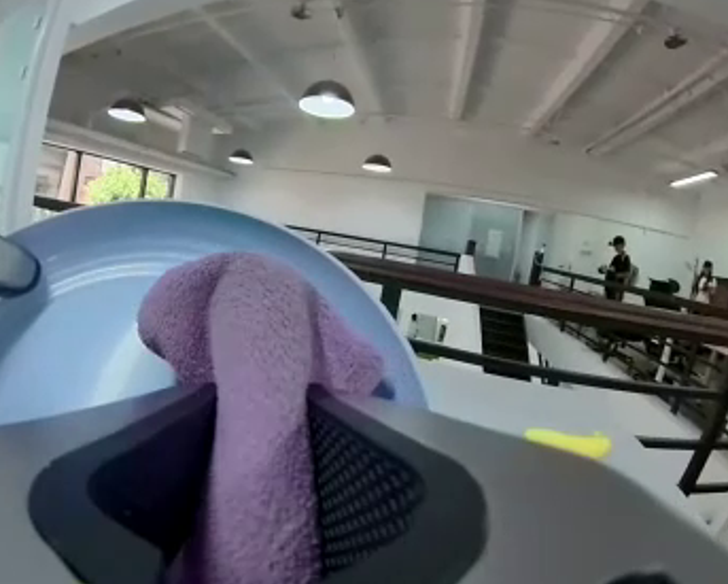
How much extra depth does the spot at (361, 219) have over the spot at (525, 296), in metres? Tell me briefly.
Estimated 5.81 metres.
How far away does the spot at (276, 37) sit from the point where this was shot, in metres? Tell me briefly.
It's roughly 3.48 metres from the lens.
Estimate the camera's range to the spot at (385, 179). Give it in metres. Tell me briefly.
Around 6.62 metres.
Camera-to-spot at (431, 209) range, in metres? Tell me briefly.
Looks like 6.94 metres.
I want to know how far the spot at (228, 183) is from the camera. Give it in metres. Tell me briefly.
6.58 metres from the camera.
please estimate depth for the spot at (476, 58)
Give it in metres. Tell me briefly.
Somewhere near 4.18 metres.
